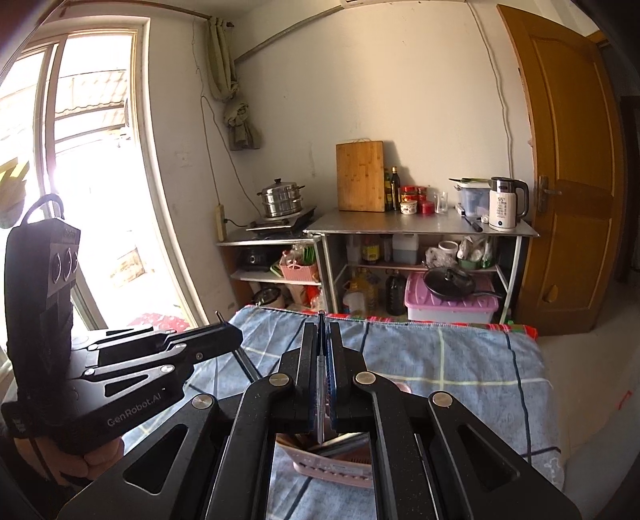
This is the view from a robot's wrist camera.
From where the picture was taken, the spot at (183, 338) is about 5 inches away.
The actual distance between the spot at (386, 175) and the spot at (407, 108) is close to 18 inches.
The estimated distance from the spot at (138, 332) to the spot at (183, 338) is 2 inches.
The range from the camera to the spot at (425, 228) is 42 inches.
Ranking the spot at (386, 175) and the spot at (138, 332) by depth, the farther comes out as the spot at (386, 175).
